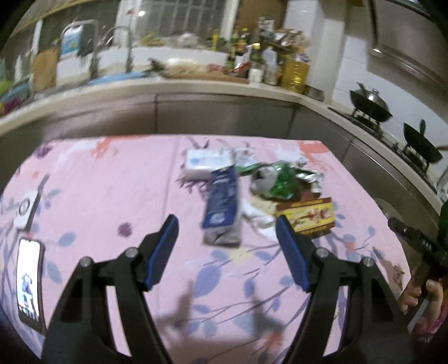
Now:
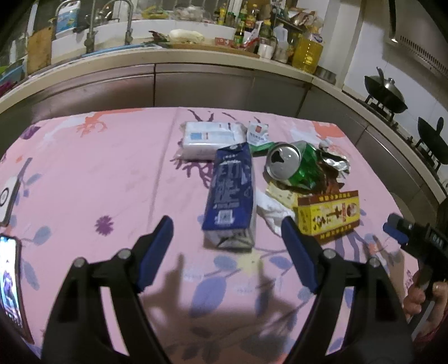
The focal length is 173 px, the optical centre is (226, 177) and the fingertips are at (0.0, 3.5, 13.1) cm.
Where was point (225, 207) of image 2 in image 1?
[217, 211]
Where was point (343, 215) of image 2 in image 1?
[316, 218]
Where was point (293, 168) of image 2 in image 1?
[271, 184]
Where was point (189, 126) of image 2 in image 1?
[189, 153]
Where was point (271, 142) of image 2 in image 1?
[256, 163]
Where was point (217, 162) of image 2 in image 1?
[211, 181]
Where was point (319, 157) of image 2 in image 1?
[294, 172]
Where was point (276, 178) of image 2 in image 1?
[259, 191]
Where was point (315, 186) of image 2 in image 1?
[292, 196]
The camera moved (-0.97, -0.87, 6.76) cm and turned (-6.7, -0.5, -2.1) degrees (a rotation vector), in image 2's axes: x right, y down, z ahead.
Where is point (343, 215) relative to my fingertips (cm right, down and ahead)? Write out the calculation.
Match in image 1: (316, 218)
Lens distortion: too large to triangulate
Depth by eye ≈ 19.7 cm
Right of the camera ≈ 16.2 cm
Down from the camera ≈ 5.3 cm
From the fingertips = (right, down, depth) - fingertips = (16.2, 5.3, 19.7) - (0.0, 3.5, 13.1) = (16.2, 1.8, 6.6) cm
Is that point where the fingertips would close? no
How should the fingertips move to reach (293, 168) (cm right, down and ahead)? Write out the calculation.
Match in image 1: (271, 184)
Lens distortion: too large to triangulate
Depth by eye ≈ 22.2 cm
Right of the camera ≈ 9.0 cm
Down from the camera ≈ -1.1 cm
From the fingertips = (right, down, depth) - fingertips = (9.0, -1.1, 22.2) - (0.0, 3.5, 13.1) = (9.0, -4.6, 9.1) cm
Is that point where the fingertips would close? no
